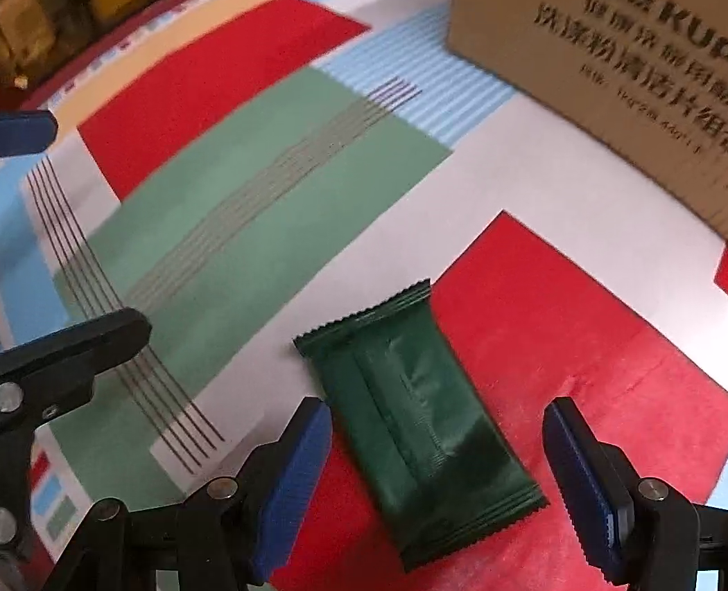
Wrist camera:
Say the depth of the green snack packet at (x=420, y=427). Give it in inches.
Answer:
Roughly 5.3 inches.
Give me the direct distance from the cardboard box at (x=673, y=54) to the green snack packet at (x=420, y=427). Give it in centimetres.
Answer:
Roughly 18.1 centimetres.
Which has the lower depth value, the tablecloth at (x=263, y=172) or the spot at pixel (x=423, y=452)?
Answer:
The spot at pixel (x=423, y=452).
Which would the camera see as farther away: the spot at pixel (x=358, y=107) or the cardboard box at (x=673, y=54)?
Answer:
The spot at pixel (x=358, y=107).
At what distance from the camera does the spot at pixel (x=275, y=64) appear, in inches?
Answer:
Roughly 9.1 inches.
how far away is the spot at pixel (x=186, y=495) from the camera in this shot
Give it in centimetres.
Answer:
Roughly 13.9 centimetres.
